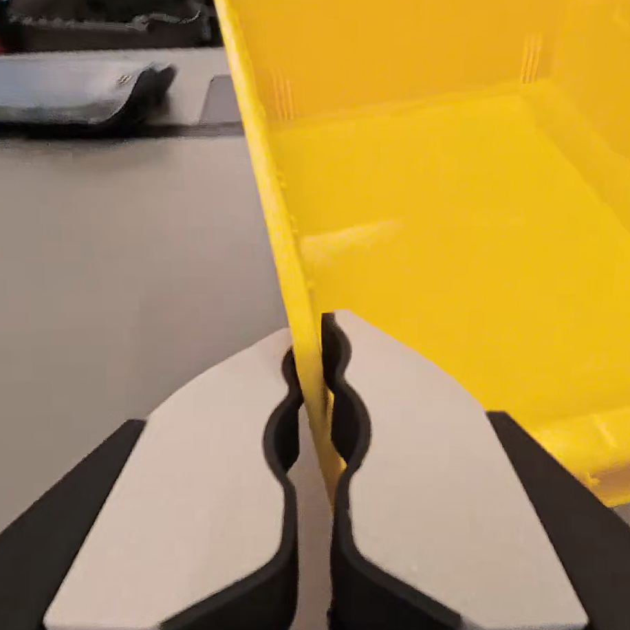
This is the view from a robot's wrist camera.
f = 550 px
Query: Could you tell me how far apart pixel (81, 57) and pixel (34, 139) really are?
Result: 3.9 in
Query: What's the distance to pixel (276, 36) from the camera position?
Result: 12.3 in
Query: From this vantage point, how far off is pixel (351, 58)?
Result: 12.9 in
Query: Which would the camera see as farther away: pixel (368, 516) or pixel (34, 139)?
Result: pixel (34, 139)
